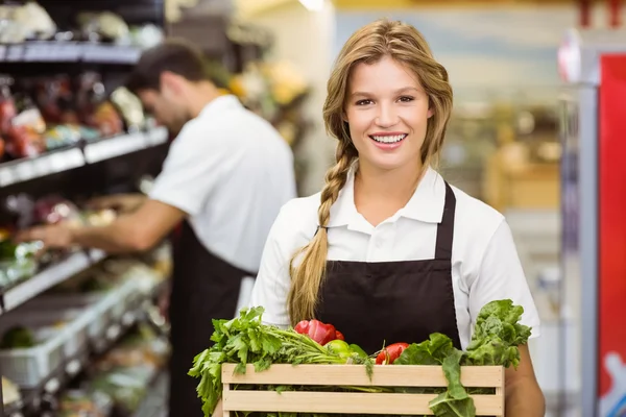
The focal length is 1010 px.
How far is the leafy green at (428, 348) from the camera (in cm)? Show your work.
Edges: (394, 363), (455, 349)
Actual size ≈ 11.9 cm
Apparent size = √((455 - 394)² + (363 - 349)²) = 63 px
Distance from the camera = focal length · actual size / apparent size = 1010 · 11.9 / 63 = 190.8 cm
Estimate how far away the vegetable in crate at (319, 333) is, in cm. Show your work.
Edges: (304, 320), (343, 340)
Actual size ≈ 9.3 cm
Apparent size = √((343 - 304)² + (340 - 320)²) = 44 px
Distance from the camera = focal length · actual size / apparent size = 1010 · 9.3 / 44 = 213.5 cm
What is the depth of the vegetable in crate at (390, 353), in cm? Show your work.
Edges: (379, 364), (401, 342)
Actual size ≈ 6.3 cm
Apparent size = √((401 - 379)² + (364 - 342)²) = 31 px
Distance from the camera = focal length · actual size / apparent size = 1010 · 6.3 / 31 = 205.3 cm
